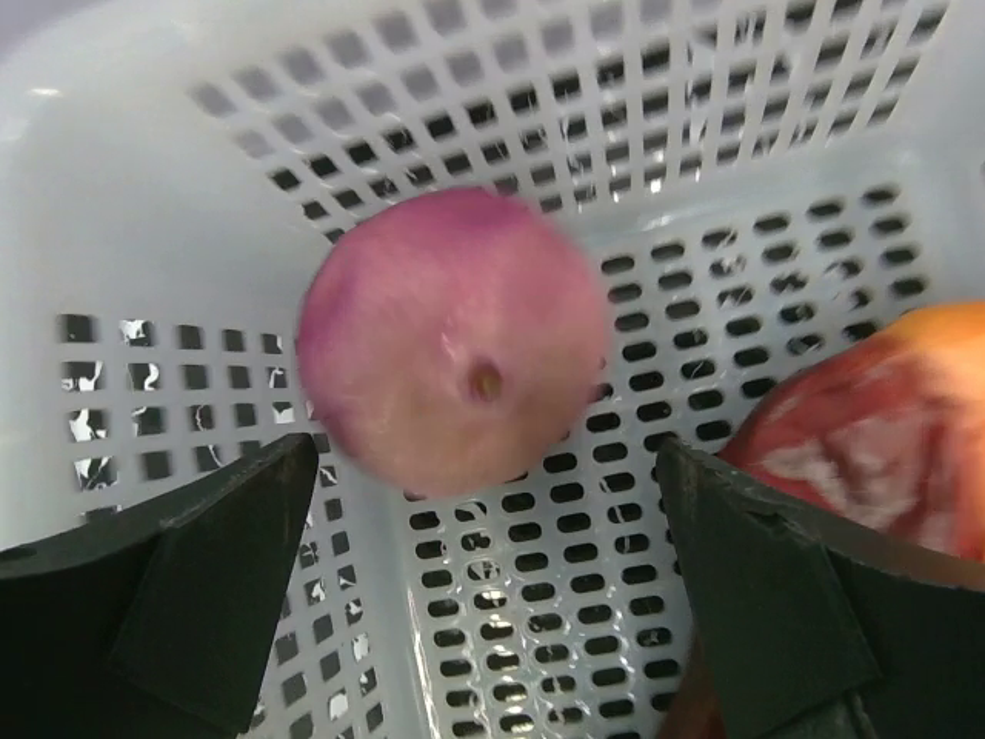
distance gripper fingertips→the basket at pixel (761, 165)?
0.121m.
